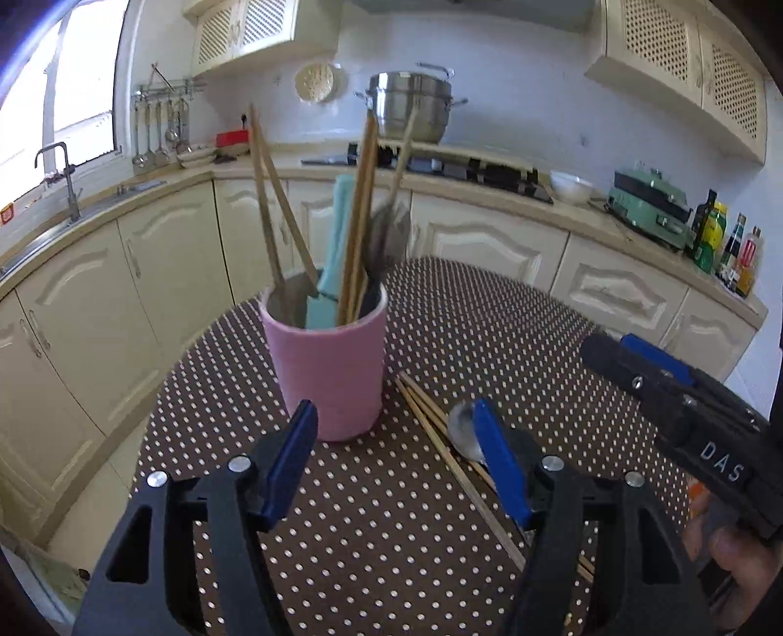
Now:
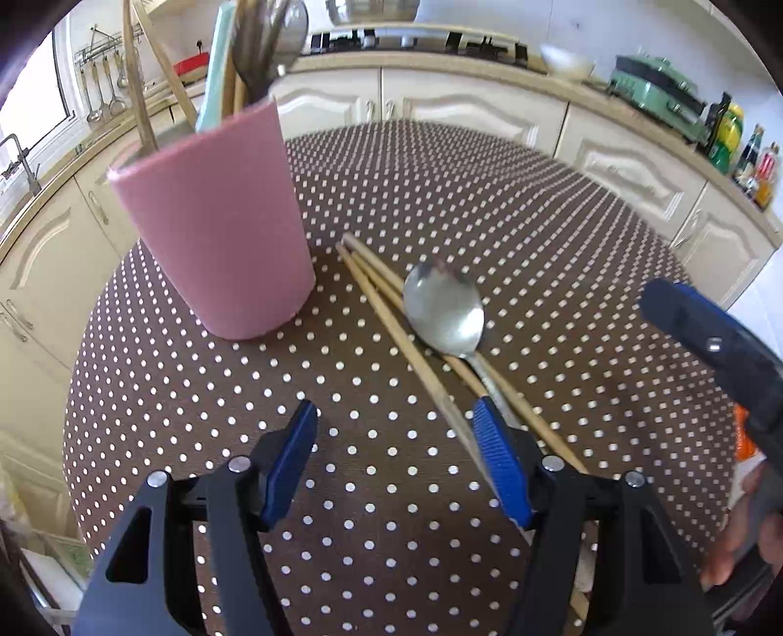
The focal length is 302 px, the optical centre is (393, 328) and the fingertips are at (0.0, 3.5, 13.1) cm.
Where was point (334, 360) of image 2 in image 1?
[398, 461]
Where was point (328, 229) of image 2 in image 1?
[386, 364]
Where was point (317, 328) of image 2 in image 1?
[385, 439]
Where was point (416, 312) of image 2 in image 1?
[454, 434]
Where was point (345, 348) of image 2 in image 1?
[405, 453]
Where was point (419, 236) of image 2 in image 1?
[451, 377]
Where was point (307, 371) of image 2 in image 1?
[380, 466]
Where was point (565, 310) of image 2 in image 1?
[564, 429]
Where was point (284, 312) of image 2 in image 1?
[364, 427]
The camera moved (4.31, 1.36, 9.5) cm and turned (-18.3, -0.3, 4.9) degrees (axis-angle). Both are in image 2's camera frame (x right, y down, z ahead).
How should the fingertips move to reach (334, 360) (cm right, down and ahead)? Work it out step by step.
Same point in image 1: (398, 461)
Lens distortion: small
Without the rotation = (398, 461) rotated by (18.3, 0.3, -4.9) degrees = (406, 356)
Parallax in x = 406 - 334 = 72 px
Pixels from centre = 406 - 393 = 13 px
Depth = (focal length * move right - pixels from centre * move ahead) / parallax = (302 * 4.31 - 13 * 9.5) / 72 = (1301.62 - 123.5) / 72 = 1178.12 / 72 = 16.4 cm
Right of the camera = (x - centre x) * depth / focal length = (334 - 393) * 16.4 / 302 = -3.2 cm
Down from the camera = (y - centre y) * depth / focal length = (360 - 328) * 16.4 / 302 = 1.7 cm
From the fingertips = (right, down, depth) - fingertips = (-3.2, 1.7, 16.4) - (0.0, 3.5, 13.1) = (-3.2, -1.8, 3.3) cm
Between the fingers? no
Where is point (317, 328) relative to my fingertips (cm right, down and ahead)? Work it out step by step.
Same point in image 1: (385, 439)
Lens distortion: small
Without the rotation = (385, 439) rotated by (18.3, 0.3, -4.9) degrees = (392, 338)
Parallax in x = 392 - 317 = 75 px
Pixels from centre = 392 - 393 = -1 px
Depth = (focal length * move right - pixels from centre * move ahead) / parallax = (302 * 4.31 - (-1) * 9.5) / 75 = (1301.62 - (-9.5)) / 75 = 1311.12 / 75 = 17.5 cm
Right of the camera = (x - centre x) * depth / focal length = (317 - 393) * 17.5 / 302 = -4.4 cm
Down from the camera = (y - centre y) * depth / focal length = (328 - 328) * 17.5 / 302 = 0.0 cm
From the fingertips = (right, down, depth) - fingertips = (-4.4, 0.0, 17.5) - (0.0, 3.5, 13.1) = (-4.4, -3.5, 4.4) cm
Between the fingers? no
